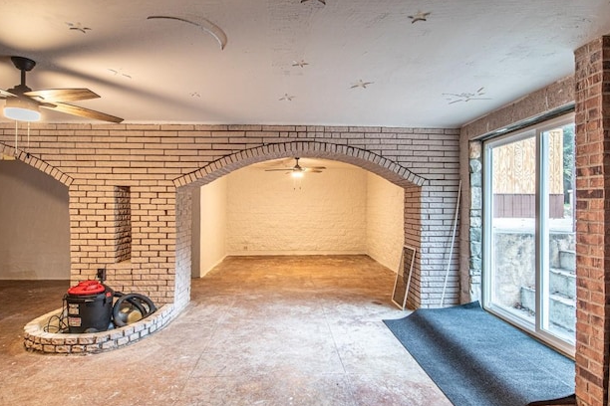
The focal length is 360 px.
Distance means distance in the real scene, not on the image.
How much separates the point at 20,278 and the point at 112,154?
413cm

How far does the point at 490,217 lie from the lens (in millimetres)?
4412

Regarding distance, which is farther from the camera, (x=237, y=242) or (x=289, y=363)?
(x=237, y=242)

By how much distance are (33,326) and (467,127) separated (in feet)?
17.6

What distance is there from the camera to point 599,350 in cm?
214

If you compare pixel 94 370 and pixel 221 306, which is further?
pixel 221 306

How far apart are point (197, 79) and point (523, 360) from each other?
3.57m

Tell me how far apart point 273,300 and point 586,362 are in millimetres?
3743

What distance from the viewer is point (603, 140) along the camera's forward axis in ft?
7.06

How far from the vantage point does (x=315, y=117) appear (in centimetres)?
426

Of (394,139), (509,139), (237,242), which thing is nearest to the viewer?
(509,139)

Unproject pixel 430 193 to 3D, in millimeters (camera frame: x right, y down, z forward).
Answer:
(1659, -125, 4717)

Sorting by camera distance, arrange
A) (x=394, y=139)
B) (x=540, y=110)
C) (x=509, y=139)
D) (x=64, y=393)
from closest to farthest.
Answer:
(x=64, y=393), (x=540, y=110), (x=509, y=139), (x=394, y=139)

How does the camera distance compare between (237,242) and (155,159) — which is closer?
(155,159)

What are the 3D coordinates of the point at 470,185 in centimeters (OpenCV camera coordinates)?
(209, -22, 449)

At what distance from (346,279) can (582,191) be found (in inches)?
186

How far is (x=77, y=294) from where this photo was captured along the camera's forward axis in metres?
3.53

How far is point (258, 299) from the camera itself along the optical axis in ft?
17.3

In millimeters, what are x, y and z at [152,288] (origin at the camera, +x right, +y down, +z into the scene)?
(-1931, 1076, 4506)

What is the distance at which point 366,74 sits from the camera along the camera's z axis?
2.78 m

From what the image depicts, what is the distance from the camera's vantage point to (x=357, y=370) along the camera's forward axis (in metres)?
3.05

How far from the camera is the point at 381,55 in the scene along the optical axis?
241 cm

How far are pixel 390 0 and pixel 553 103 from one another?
2.12 m
